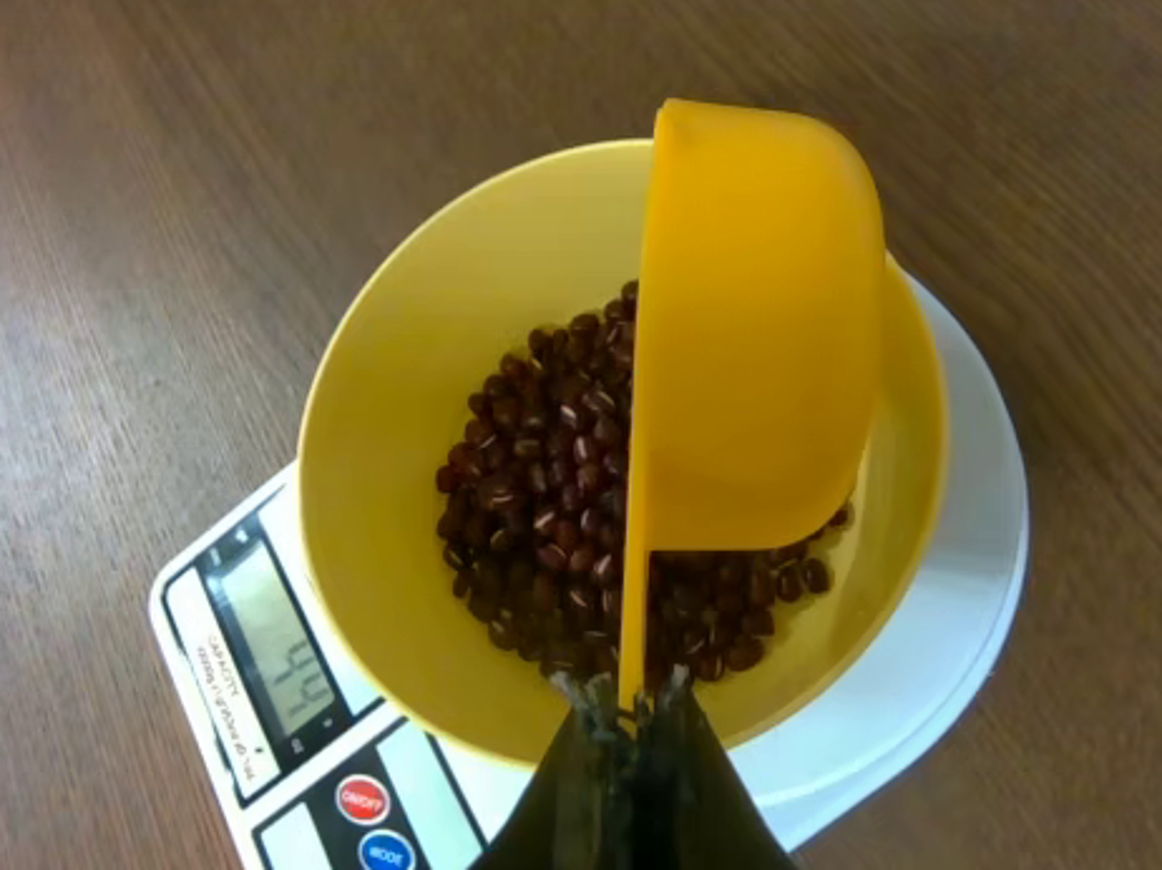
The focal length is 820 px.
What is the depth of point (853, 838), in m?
0.192
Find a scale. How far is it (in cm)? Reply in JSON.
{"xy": [348, 793], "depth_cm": 19.8}
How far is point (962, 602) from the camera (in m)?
0.169
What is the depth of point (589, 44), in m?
0.289
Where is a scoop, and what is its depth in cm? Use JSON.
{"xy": [763, 222], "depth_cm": 11.2}
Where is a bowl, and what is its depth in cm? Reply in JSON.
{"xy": [516, 257], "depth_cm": 18.2}
